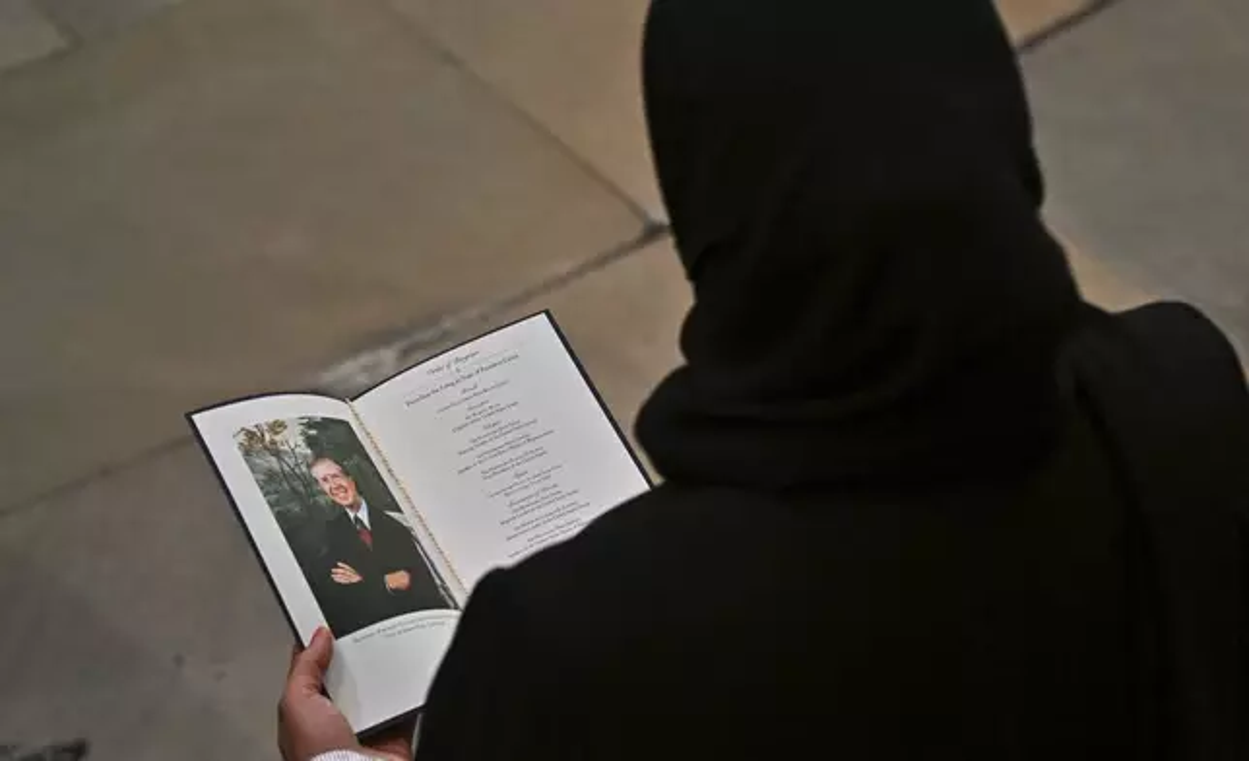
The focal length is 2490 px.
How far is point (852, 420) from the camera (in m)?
1.17
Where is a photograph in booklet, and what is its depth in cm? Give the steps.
Pixel: (342, 523)
Opposite edges: (270, 420), (404, 614)
Apparent span = sqrt((404 - 270)**2 + (614 - 420)**2) = 236 px
Actual span ~ 15.4 cm
Distance from the camera = focal length * actual span / apparent span = 2490 * 15.4 / 236 = 162.5 cm
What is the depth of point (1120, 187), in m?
2.34
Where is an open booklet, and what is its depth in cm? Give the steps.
Pixel: (417, 499)
Opposite edges: (274, 585), (592, 387)
Apparent span = sqrt((592 - 274)**2 + (585 - 387)**2) = 375 px
Actual span ~ 24.8 cm
Distance from the camera = focal length * actual span / apparent span = 2490 * 24.8 / 375 = 164.7 cm
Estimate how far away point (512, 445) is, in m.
1.68
